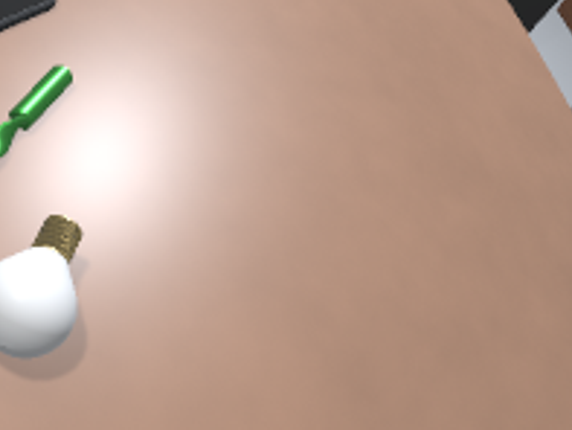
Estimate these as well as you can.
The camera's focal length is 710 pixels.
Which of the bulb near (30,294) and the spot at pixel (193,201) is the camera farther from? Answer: spot at pixel (193,201)
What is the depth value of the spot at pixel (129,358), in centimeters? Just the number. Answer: 27.7
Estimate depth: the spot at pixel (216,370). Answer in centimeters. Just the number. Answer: 29.5
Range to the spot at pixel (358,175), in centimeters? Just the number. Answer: 40.3
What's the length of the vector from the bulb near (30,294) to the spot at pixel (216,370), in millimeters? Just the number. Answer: 95
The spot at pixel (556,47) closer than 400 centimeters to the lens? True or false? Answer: True
